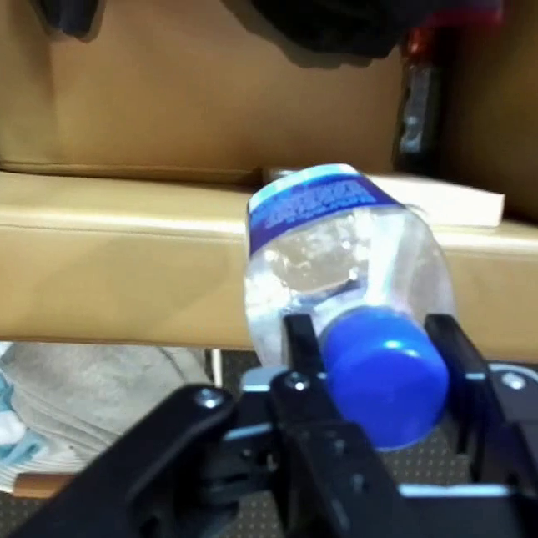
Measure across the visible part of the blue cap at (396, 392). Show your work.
Actual span: about 3.7 cm
Edge pixels: (342, 314), (426, 435)
Span in the image = sqrt((426 - 342)^2 + (435 - 314)^2) = 147 px
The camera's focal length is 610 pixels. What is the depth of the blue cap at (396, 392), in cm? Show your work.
Distance from the camera = focal length * actual span / span in the image = 610 * 3.7 / 147 = 15.4 cm
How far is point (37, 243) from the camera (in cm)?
43.8
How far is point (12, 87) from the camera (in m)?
0.627
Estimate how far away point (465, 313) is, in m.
0.463
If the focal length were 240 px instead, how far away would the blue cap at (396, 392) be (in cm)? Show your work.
Distance from the camera = focal length * actual span / span in the image = 240 * 3.7 / 147 = 6.0 cm
